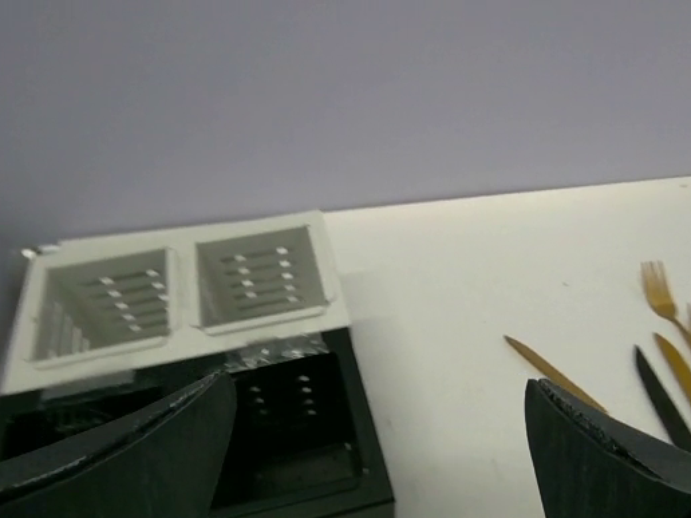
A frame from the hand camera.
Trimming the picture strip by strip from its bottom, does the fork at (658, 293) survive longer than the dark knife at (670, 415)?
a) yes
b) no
a
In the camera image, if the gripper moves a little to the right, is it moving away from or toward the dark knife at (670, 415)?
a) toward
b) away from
a
